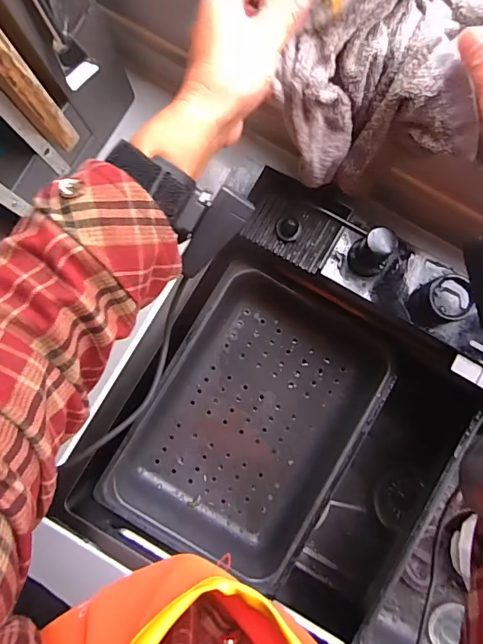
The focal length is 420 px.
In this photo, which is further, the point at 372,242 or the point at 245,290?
the point at 245,290

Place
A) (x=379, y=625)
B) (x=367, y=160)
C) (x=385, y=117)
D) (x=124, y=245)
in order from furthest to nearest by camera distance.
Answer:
(x=379, y=625) > (x=367, y=160) > (x=385, y=117) > (x=124, y=245)

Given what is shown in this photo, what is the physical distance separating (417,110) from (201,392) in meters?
0.433

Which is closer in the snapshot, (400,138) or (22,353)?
(22,353)

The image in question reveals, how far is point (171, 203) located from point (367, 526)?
2.005 ft

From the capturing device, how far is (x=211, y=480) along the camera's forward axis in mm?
599

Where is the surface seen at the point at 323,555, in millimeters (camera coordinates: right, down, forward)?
(126, 360, 651)

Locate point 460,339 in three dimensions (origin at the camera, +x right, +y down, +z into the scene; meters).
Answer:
(0.233, 0.019, 0.449)

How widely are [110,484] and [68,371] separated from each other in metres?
0.313

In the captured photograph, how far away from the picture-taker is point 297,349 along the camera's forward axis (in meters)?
0.615

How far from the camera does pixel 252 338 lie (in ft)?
2.021

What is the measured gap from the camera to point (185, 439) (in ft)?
1.984

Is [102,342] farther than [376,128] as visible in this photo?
No

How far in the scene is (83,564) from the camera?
0.447 meters

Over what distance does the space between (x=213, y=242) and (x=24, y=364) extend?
0.147 m

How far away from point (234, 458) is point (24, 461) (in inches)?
16.65

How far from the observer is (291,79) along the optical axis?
12.16 inches

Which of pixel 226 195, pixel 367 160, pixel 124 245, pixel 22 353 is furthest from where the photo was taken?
pixel 367 160

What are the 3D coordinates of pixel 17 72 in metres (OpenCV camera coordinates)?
(-0.159, -0.176, 0.299)

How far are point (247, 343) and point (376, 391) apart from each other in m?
0.190

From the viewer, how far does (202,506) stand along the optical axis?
1.962 feet

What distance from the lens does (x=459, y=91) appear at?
1.013 ft

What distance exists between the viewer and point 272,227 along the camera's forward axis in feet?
1.572
